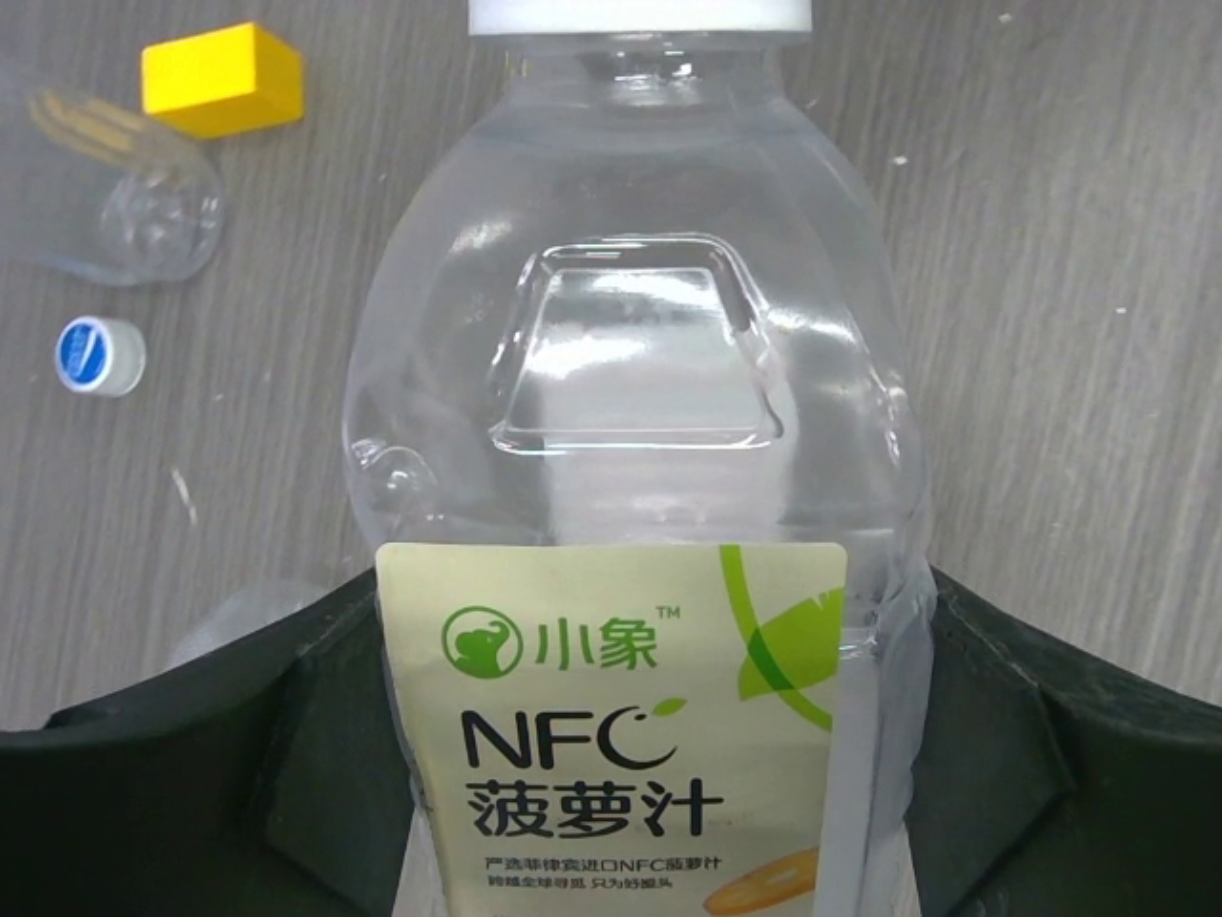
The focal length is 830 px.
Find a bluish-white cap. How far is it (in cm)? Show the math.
Pixel: (102, 354)
Endpoints: (94, 395), (105, 319)
Span in the image = √((105 − 94)² + (395 − 319)²) = 77 px
Real span ≈ 3.0 cm
Depth = focal length × real span / span in the image = 830 × 3.0 / 77 = 32.3 cm
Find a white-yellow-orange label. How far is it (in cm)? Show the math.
Pixel: (613, 673)
Endpoints: (403, 730), (829, 730)
Span in the image = 829 − 403 = 426 px
Real span ≈ 5.0 cm
Depth = focal length × real span / span in the image = 830 × 5.0 / 426 = 9.7 cm
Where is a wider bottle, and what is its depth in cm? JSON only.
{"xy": [629, 396], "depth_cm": 8.6}
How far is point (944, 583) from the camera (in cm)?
12.1
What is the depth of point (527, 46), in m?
0.088
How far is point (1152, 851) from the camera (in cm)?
6.2
